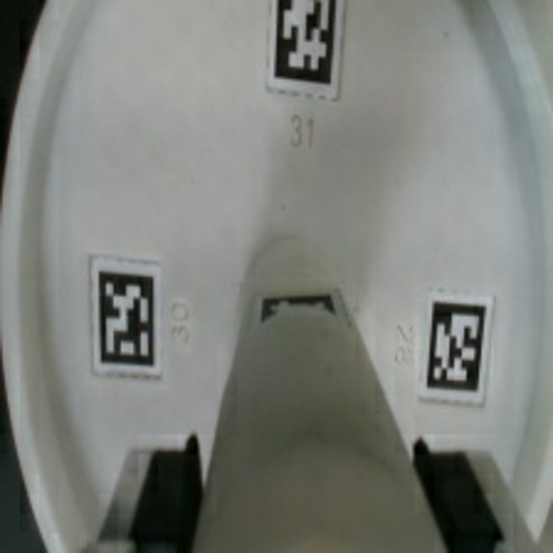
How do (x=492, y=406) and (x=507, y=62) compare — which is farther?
(x=492, y=406)

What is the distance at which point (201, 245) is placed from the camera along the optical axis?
0.479 ft

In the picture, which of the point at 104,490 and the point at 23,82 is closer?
the point at 23,82

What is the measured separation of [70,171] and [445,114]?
0.445ft

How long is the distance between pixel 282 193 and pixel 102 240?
6.7cm

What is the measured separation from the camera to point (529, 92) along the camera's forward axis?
0.442 feet

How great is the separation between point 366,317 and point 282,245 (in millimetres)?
36

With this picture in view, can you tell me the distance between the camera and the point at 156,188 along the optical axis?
143 mm

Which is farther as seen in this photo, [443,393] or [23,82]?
[443,393]

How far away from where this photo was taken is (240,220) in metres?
0.14

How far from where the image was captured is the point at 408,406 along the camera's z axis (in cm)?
15.6

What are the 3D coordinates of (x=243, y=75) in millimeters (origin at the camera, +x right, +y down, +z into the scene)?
(-13, -39, 138)

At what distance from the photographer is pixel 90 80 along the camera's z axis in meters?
0.14

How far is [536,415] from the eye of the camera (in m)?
0.15

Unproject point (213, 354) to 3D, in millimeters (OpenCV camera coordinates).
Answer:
(-26, 18, 152)

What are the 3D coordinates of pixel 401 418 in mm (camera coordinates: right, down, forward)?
(48, 33, 157)

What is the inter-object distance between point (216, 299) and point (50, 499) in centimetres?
7.6

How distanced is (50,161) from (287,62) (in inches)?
3.42

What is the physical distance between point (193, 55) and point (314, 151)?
0.05 metres

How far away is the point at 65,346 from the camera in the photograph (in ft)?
0.49

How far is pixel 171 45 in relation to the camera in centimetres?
13.6
